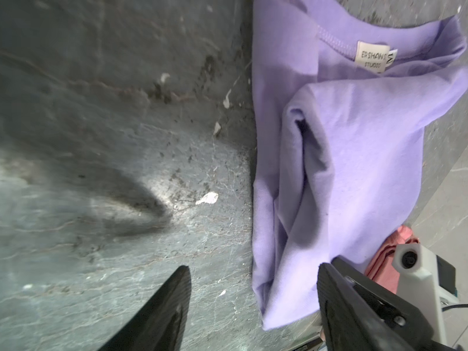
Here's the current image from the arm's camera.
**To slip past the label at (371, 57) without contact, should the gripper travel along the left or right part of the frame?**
Left.

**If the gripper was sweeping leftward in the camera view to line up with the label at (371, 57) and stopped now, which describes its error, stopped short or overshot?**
Overshot.

